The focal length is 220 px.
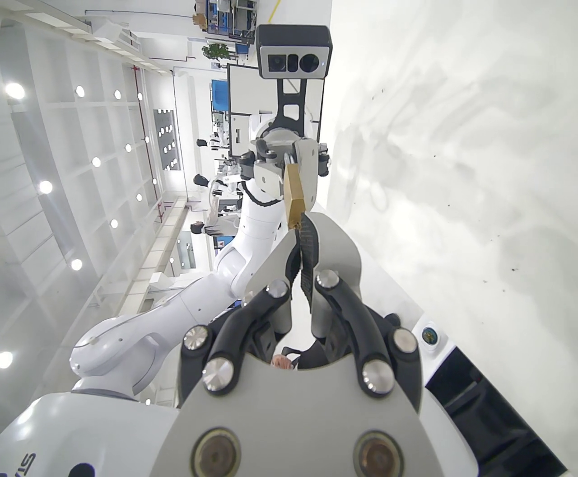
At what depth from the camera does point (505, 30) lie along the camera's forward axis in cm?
15.7

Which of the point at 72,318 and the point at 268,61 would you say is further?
the point at 72,318

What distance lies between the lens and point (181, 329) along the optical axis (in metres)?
0.434

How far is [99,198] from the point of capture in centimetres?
373.1

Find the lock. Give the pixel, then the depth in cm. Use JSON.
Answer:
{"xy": [293, 194], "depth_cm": 13.4}

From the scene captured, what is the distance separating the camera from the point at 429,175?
0.810 ft

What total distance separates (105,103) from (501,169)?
5790mm

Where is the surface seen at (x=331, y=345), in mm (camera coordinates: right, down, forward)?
(16, 47, 84)

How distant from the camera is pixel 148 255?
196.91 inches

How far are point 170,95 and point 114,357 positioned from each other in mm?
6633

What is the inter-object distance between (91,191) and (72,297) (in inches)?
70.31

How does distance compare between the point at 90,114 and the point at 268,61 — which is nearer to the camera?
the point at 268,61

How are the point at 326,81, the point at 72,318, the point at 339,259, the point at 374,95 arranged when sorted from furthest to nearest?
the point at 72,318 → the point at 326,81 → the point at 374,95 → the point at 339,259

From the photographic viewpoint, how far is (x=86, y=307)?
3.216 meters

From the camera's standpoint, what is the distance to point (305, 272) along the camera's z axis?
0.377ft

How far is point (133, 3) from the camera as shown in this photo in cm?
361.0

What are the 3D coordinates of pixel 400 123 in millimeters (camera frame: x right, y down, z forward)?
(145, -140, 286)

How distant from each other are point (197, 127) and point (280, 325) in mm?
6452
